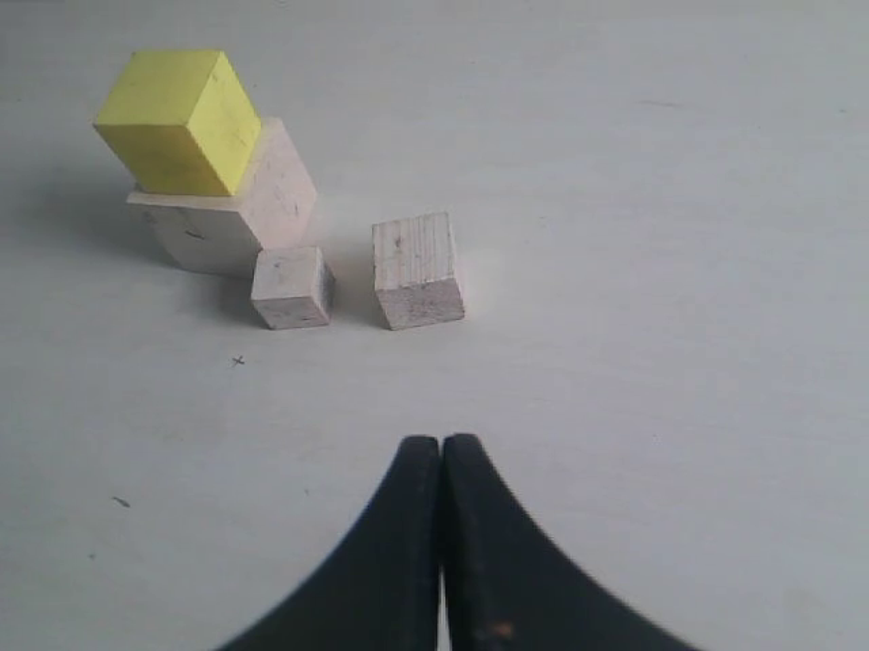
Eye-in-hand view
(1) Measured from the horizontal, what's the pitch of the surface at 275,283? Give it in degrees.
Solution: 0
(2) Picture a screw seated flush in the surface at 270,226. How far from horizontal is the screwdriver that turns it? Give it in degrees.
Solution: 1
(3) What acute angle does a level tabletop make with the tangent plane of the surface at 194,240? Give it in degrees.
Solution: 90
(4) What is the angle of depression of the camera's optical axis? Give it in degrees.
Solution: 59
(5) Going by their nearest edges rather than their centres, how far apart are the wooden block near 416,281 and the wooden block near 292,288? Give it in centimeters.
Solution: 3.7
